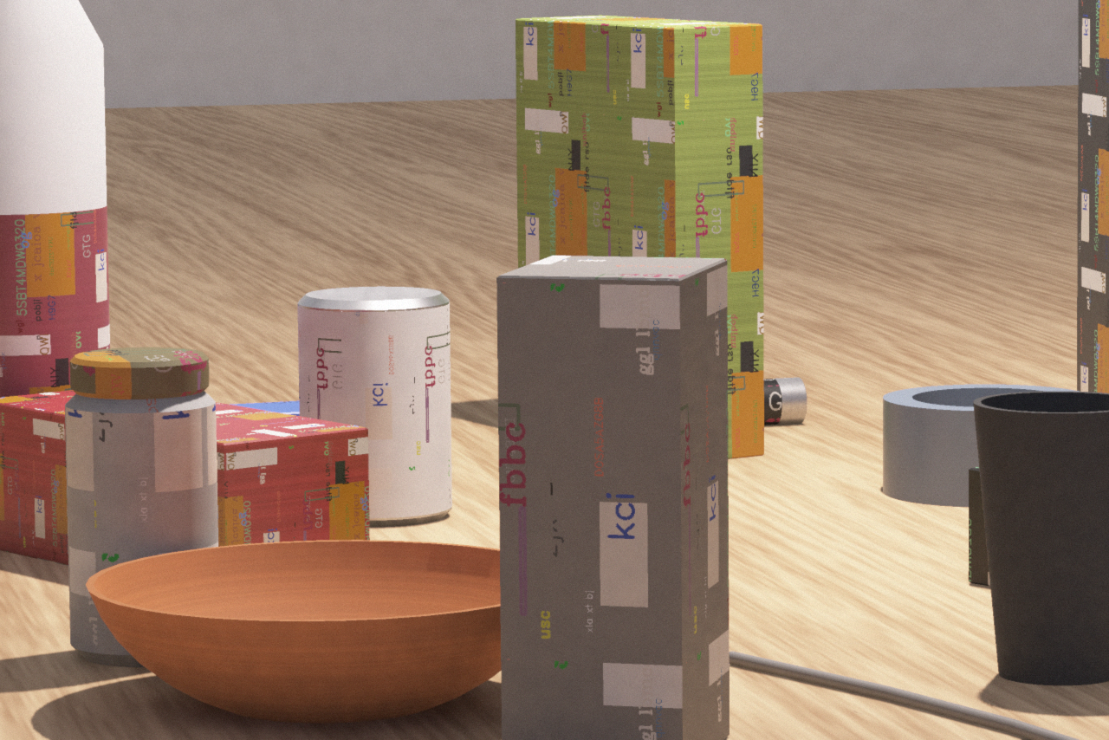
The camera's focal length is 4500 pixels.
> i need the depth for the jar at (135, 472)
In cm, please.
Around 180 cm
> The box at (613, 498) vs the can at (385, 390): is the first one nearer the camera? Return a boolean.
True
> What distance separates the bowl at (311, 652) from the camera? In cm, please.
Around 165 cm
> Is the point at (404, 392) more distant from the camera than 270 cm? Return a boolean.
False
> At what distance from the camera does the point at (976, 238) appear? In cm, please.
Around 362 cm
